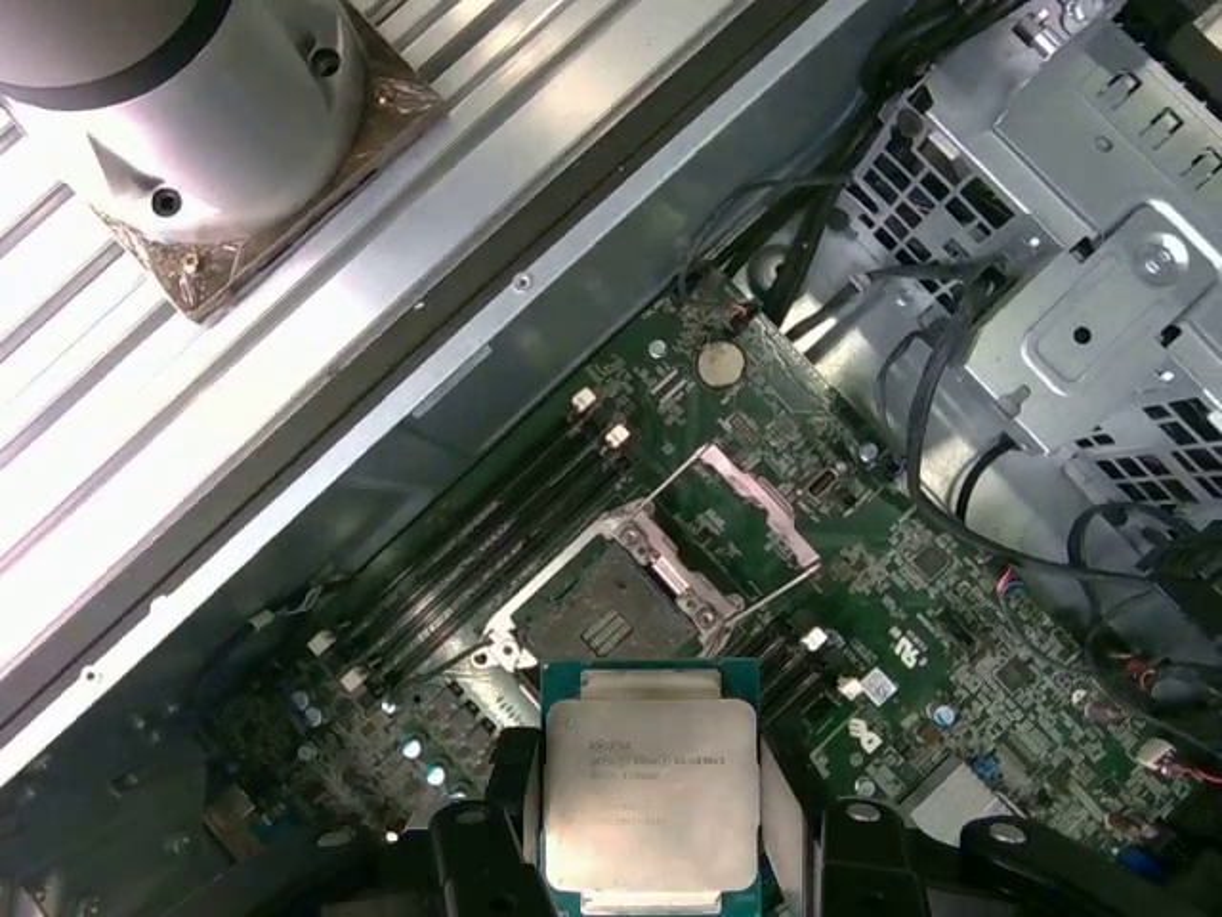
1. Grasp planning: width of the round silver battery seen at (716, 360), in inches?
0.8 inches
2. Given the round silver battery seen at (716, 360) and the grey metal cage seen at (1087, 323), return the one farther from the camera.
The round silver battery
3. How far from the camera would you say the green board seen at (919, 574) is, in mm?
321 millimetres
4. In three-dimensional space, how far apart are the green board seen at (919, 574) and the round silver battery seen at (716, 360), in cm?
12.5 centimetres
